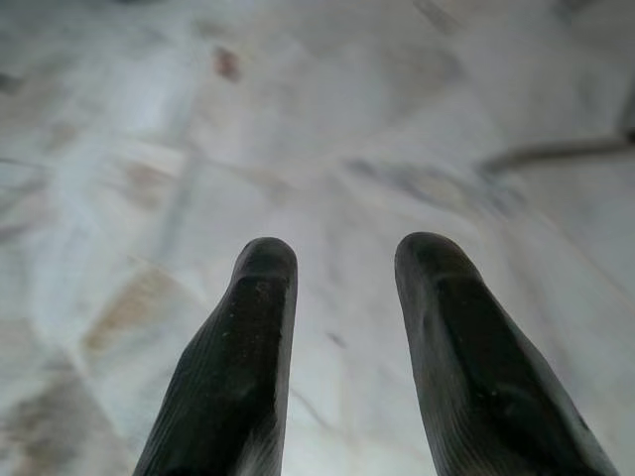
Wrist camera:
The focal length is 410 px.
Prompt: what's the real distance the spot at pixel (x=390, y=122) to the spot at pixel (x=122, y=389)
Response: About 82.3 centimetres.

Prompt: How far is the spot at pixel (x=364, y=203) located from the spot at pixel (x=301, y=403)?
Response: About 41.1 centimetres.

Prompt: camera distance: the spot at pixel (x=380, y=423) less than the spot at pixel (x=443, y=174)? Return a boolean.
Response: True

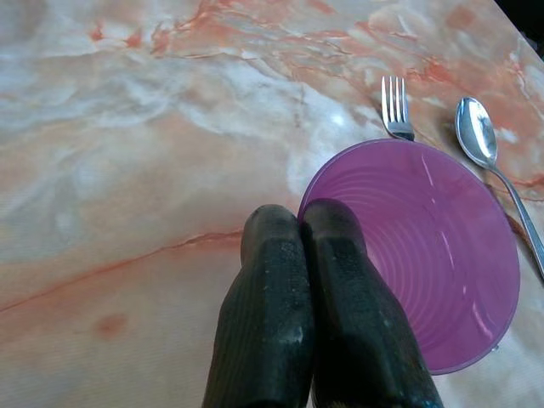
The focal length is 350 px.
Prompt: what's the real distance the spot at pixel (x=365, y=48) to the spot at pixel (x=229, y=31)
Response: About 11.9 centimetres.

Prompt: How far is the spot at pixel (x=82, y=235) located from the spot at pixel (x=407, y=284)?
Response: About 15.0 centimetres.

Prompt: camera distance: the spot at pixel (x=82, y=235) less than the spot at pixel (x=385, y=50)? Return a boolean.
Response: True

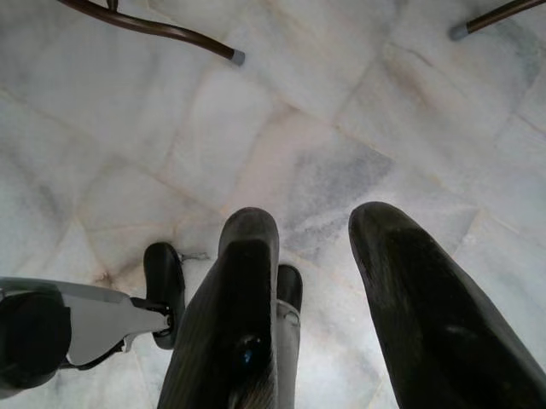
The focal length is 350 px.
Prompt: what's the real distance the spot at pixel (x=130, y=109) to the spot at pixel (x=69, y=326)
Response: About 46.0 centimetres.

Prompt: How far is the spot at pixel (x=314, y=376) located from the spot at pixel (x=30, y=356)?
Response: About 47.9 centimetres.

Prompt: camera distance: the spot at pixel (x=69, y=326) less than the spot at pixel (x=166, y=51)? Return a boolean.
Response: True

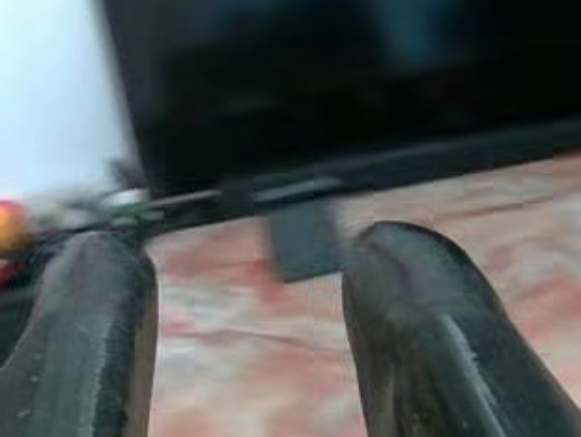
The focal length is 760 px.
Prompt: what's the real distance the spot at pixel (x=88, y=219) to the spot at pixel (x=195, y=378)
Response: About 115.2 centimetres.

Prompt: How far is the spot at pixel (x=114, y=344) located from the spot at pixel (x=127, y=361)?
Response: About 0.2 centimetres.

Prompt: camera distance: the spot at pixel (x=127, y=361) less than the spot at pixel (x=195, y=378)? Return a boolean.
Response: True

